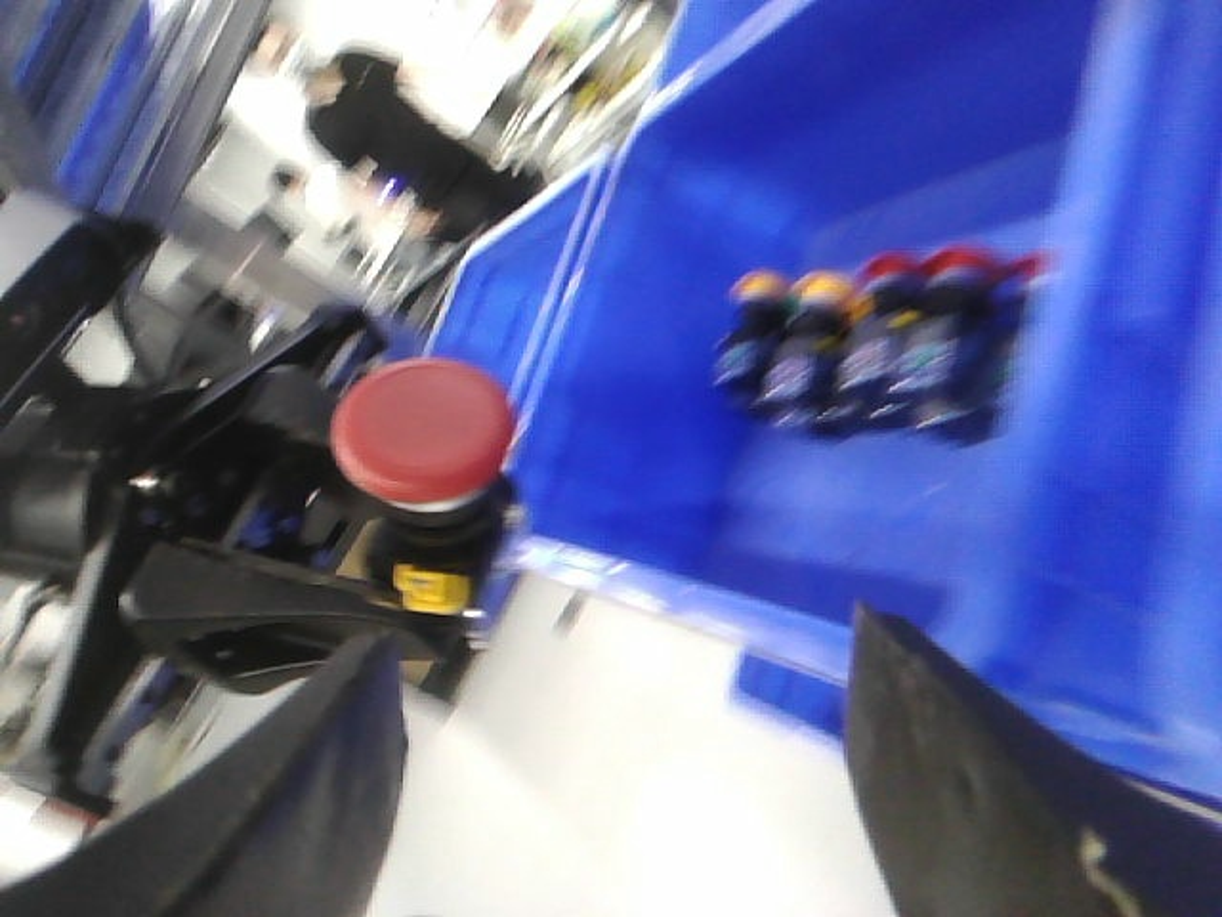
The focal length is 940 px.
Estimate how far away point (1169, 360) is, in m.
0.25
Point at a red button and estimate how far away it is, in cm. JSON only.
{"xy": [422, 430], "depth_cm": 19.8}
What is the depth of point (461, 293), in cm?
108.0
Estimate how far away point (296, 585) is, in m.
0.23
